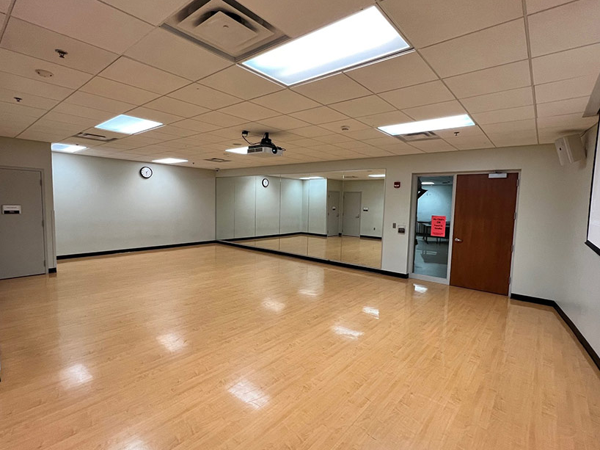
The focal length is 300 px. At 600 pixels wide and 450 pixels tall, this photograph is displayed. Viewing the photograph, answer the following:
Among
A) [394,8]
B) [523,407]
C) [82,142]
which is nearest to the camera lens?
[394,8]

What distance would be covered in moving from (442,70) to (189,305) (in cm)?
436

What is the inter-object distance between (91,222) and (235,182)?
4.30 meters

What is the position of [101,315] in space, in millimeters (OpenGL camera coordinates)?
(-2708, -1238, -4169)

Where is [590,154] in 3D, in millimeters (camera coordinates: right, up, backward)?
(3726, 901, -3729)

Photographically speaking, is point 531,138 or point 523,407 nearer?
point 523,407

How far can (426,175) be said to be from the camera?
20.3 ft

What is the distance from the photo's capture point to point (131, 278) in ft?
20.0

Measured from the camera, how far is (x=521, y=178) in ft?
16.7

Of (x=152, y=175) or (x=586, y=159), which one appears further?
(x=152, y=175)

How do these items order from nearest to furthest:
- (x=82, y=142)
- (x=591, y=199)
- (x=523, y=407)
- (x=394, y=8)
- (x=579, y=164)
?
(x=394, y=8), (x=523, y=407), (x=591, y=199), (x=579, y=164), (x=82, y=142)

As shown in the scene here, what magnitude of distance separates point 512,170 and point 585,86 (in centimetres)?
288

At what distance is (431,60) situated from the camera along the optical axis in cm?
229

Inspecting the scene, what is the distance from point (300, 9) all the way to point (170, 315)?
3.94 m

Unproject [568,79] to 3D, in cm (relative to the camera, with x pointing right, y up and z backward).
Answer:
(230, 124, -249)

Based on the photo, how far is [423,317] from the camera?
14.0ft

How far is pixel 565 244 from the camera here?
15.0 ft

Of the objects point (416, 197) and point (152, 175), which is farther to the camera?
point (152, 175)

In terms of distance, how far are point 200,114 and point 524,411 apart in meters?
4.54

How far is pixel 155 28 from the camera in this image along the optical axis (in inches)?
79.8

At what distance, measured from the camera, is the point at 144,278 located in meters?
6.12

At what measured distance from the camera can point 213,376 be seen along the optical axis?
9.05 feet

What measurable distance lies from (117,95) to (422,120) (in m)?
3.64
